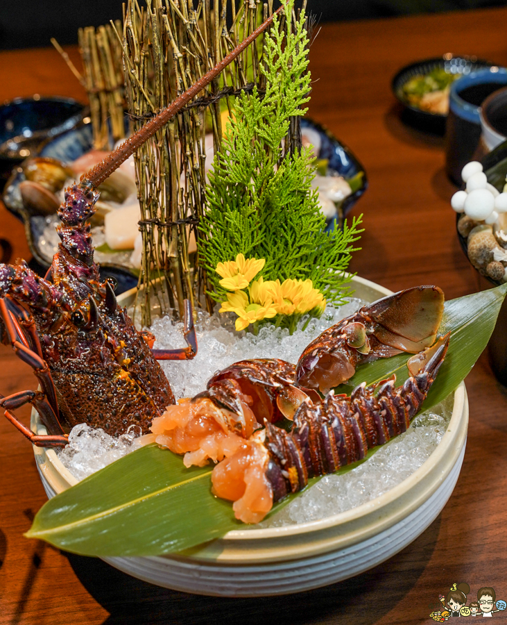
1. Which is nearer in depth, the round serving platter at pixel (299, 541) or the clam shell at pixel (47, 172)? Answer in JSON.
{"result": "round serving platter"}
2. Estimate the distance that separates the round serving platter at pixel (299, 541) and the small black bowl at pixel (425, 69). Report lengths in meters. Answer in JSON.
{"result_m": 0.565}
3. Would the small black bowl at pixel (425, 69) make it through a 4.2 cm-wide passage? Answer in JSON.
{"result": false}
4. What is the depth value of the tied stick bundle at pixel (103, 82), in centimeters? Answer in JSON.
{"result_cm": 76.1}
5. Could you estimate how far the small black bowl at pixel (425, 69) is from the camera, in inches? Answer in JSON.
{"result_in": 33.4}
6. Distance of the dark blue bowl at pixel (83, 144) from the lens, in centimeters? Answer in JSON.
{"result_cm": 76.9}
